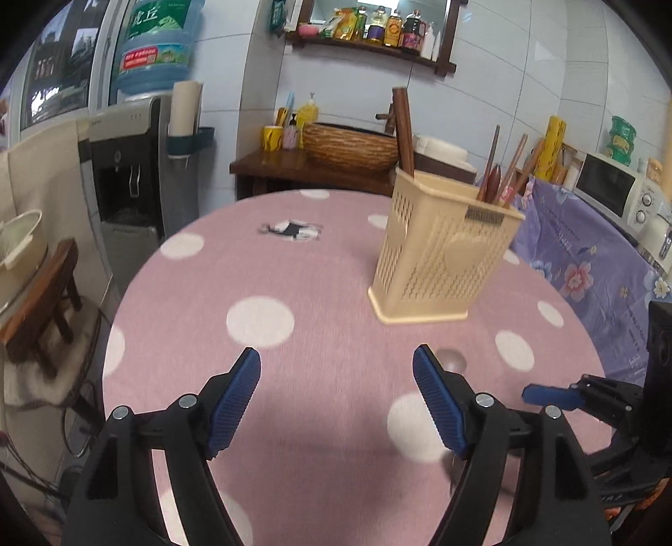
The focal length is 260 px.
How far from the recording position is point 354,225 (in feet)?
1.547

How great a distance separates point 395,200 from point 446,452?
0.238m

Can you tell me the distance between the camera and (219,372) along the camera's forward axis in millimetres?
198

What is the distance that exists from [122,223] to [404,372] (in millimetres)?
949

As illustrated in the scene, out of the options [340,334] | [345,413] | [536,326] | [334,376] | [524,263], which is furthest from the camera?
[524,263]

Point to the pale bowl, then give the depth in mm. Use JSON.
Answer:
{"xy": [451, 358], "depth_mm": 249}

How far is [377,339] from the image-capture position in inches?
10.27

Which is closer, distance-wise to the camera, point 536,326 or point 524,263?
point 536,326

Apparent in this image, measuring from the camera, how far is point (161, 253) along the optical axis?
309 millimetres

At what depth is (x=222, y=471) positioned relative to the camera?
0.434 ft

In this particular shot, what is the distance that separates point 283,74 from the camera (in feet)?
2.926

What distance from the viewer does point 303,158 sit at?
2.891 ft

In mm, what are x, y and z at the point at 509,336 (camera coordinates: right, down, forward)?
(240, 76, 294)

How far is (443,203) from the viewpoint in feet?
0.631

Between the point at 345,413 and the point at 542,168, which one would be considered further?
the point at 542,168

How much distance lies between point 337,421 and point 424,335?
143 millimetres

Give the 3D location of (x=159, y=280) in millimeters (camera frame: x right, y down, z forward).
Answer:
(-223, -2, 269)

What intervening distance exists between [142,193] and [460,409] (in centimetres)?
88.4
